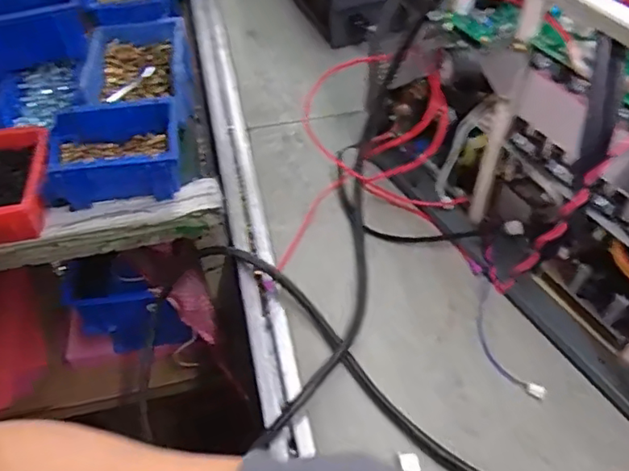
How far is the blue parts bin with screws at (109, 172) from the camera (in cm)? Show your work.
Opposite edges: (49, 153), (179, 153)
Real span ≈ 15.4 cm
Span in pixels = 179 − 49 = 130 px
Focal length ≈ 580 px
Distance = focal length × real span / span in pixels = 580 × 15.4 / 130 = 68.7 cm
